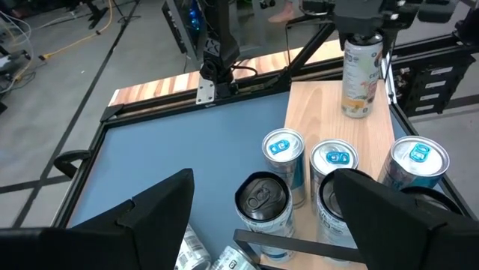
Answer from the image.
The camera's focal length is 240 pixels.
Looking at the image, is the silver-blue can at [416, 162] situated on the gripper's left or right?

right

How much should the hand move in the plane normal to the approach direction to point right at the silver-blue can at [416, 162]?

right 17.0 centimeters, then down 5.5 centimeters

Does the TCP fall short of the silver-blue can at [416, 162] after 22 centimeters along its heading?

no

